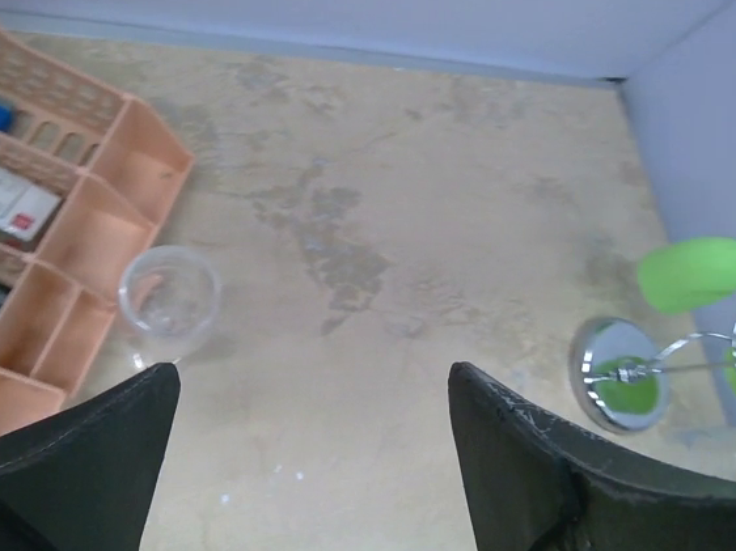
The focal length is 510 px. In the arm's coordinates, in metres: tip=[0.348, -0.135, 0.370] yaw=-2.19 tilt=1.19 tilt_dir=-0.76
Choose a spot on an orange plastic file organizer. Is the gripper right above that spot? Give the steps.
Orange plastic file organizer: pixel (85, 219)
Where the gripper would land: (192, 436)
Offset right in the picture ≈ -0.112 m
Offset up in the picture ≈ 0.179 m
Picture right, in the arm's axes = (cos(yaw), sin(yaw)) = (cos(-2.19), sin(-2.19)) = (-0.580, -0.814)
Picture up, in the arm's axes = (-sin(yaw), cos(yaw)) = (0.814, -0.580)
Move = offset right * picture right + offset up * picture up = -0.112 * (-0.580, -0.814) + 0.179 * (0.814, -0.580) = (0.211, -0.013) m
New position = tip + move = (0.348, -0.135) + (0.211, -0.013) = (0.559, -0.148) m
Distance to move = sqrt(0.211^2 + (-0.013)^2) = 0.211 m
Lined up (within 0.02 m)? 0.211 >= 0.02, so no
